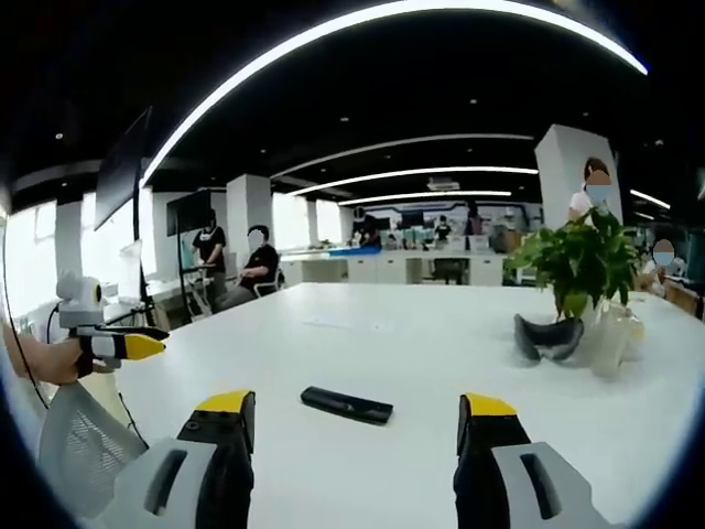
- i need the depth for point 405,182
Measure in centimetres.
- About 494 centimetres.
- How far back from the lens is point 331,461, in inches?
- About 9 inches.
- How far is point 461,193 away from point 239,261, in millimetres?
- About 5026 millimetres.
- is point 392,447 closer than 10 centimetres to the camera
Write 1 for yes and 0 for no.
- 0
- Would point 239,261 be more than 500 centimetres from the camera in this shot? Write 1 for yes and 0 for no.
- 0
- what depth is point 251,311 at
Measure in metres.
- About 0.88 metres.
